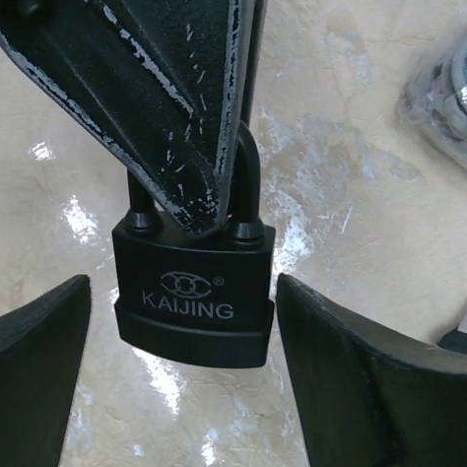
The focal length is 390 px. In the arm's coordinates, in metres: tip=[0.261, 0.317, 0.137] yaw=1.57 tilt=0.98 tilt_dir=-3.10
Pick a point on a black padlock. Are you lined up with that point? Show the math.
Black padlock: pixel (194, 304)
Going straight down, the gripper lands at: (182, 283)
Offset right in the image ≈ 0.005 m
Offset up in the image ≈ -0.006 m
Image right, in the arm's axes = (cos(yaw), sin(yaw)) = (cos(1.57), sin(1.57)) = (0.001, 1.000)
Image up, in the arm's axes = (-sin(yaw), cos(yaw)) = (-1.000, 0.001)
Move = offset right × image right + offset up × image up = 0.005 × (0.001, 1.000) + (-0.006) × (-1.000, 0.001) = (0.006, 0.005) m
New position = tip + move = (0.261, 0.317) + (0.006, 0.005) = (0.267, 0.322) m
Length of the move = √(0.006² + 0.005²) = 0.008 m
Lined up (within 0.02 m)? 0.008 < 0.02, so yes
